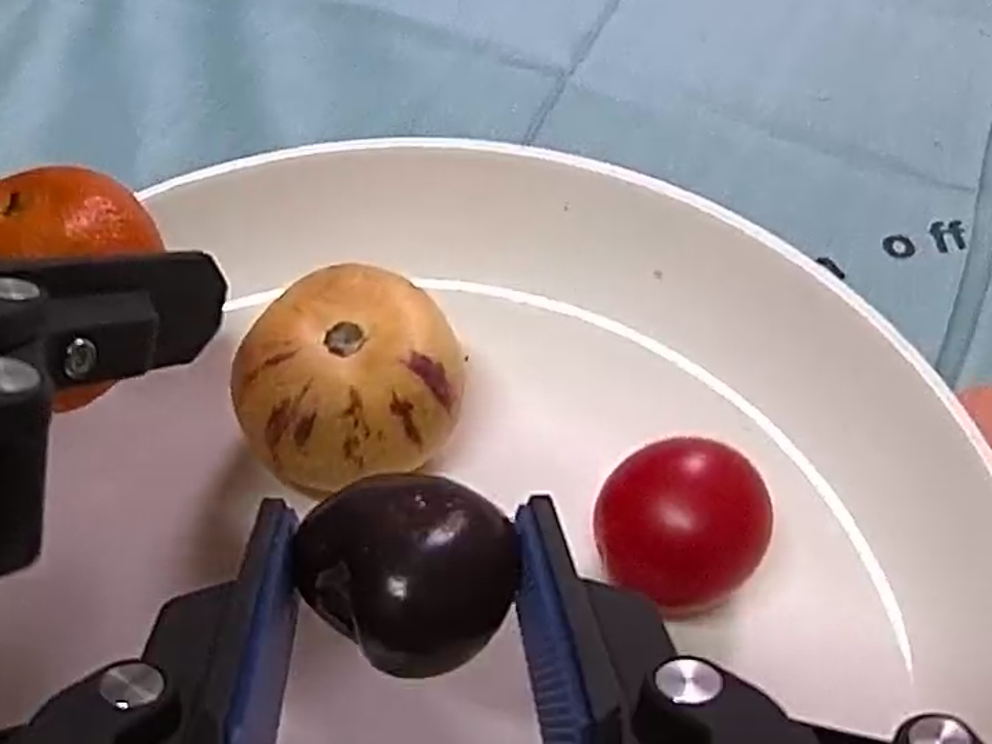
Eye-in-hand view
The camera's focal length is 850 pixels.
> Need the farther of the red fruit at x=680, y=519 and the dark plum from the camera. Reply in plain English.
I'd go with the red fruit.
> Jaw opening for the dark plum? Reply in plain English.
Best guess: 1.1 in.
